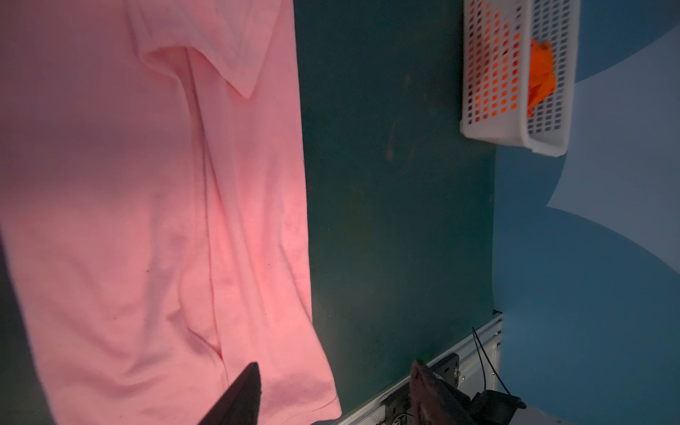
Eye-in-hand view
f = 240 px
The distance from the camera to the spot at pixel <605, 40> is 41.3 cm.
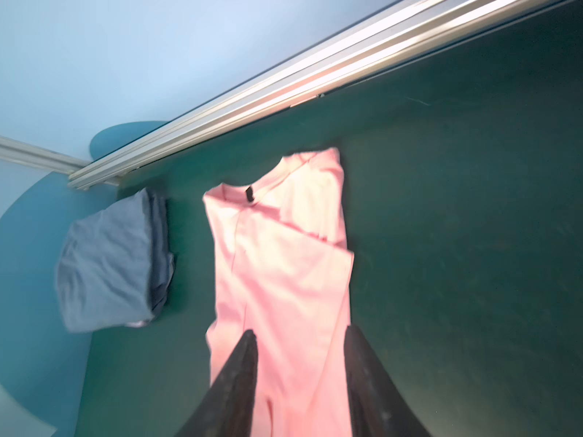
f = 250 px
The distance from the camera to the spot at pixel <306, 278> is 29.8 cm.
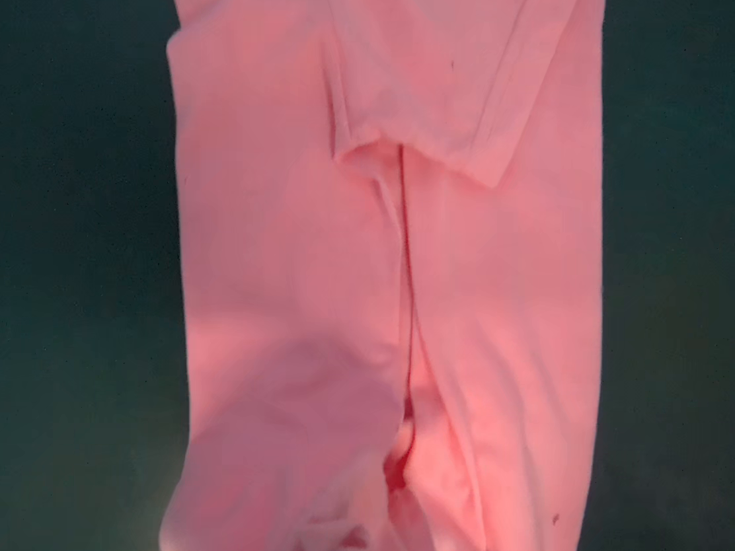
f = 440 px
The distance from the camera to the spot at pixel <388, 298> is 22.1 cm.
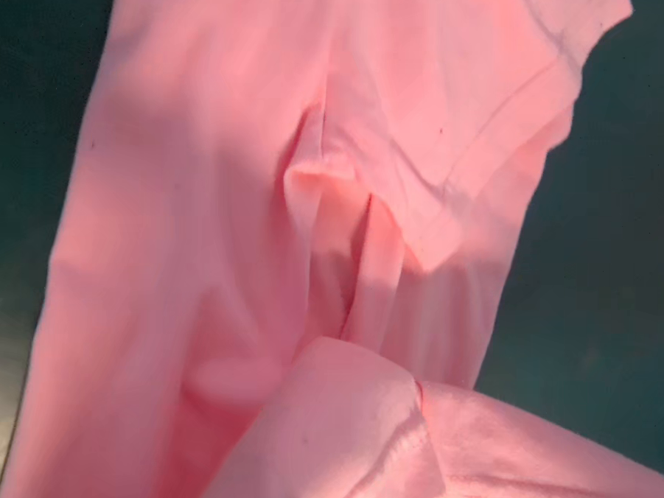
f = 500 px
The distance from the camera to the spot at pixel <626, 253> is 33.2 cm.
